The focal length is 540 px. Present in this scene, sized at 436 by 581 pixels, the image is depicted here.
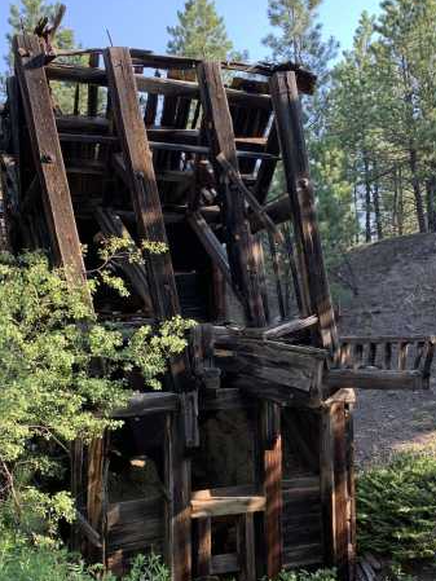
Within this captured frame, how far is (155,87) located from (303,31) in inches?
603

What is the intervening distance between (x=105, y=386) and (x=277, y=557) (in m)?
3.53

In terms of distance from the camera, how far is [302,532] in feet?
24.0

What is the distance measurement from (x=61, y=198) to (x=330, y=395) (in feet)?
13.5

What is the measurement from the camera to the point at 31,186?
28.0 ft

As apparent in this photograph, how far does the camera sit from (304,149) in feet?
25.0

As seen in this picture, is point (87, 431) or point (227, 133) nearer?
point (87, 431)

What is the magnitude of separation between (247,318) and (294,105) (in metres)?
3.01

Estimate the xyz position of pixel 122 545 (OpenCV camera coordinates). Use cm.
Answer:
(-118, 313, 641)

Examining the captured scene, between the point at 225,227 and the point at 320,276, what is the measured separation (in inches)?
63.4

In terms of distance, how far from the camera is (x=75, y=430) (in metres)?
5.57

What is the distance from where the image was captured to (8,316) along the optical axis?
5.13 metres

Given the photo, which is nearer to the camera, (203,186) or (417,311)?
(203,186)

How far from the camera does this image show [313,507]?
24.3ft

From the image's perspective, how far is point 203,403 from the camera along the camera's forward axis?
6.90m

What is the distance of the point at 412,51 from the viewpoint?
1993 cm

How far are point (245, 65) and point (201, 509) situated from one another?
20.0 feet

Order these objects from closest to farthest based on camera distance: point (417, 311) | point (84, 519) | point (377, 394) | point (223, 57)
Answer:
point (84, 519) → point (377, 394) → point (417, 311) → point (223, 57)

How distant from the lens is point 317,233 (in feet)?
24.0

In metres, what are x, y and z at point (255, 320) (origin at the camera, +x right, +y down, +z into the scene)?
(0.50, 0.41, 7.31)

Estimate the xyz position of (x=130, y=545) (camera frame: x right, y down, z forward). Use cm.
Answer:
(-109, 315, 645)

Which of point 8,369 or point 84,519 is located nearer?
point 8,369

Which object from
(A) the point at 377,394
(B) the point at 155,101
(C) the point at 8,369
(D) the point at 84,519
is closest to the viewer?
(C) the point at 8,369
